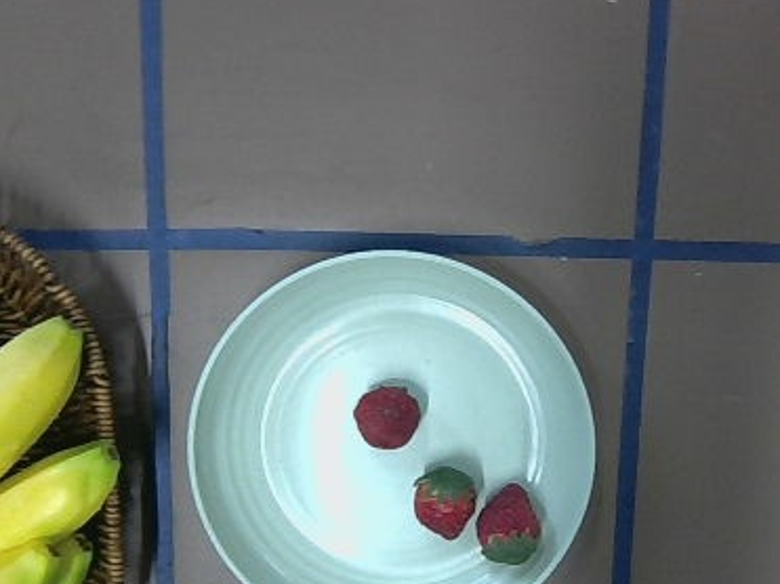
1. Answer false or true: the plate at [303, 507] would be the longer one if set beside the strawberry at [507, 522]. Format: JSON
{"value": "true"}
2. If one were laid flat on top of the other, which could end up completely hidden from above, the strawberry at [507, 522] or the plate at [303, 507]? Format: JSON
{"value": "the strawberry"}
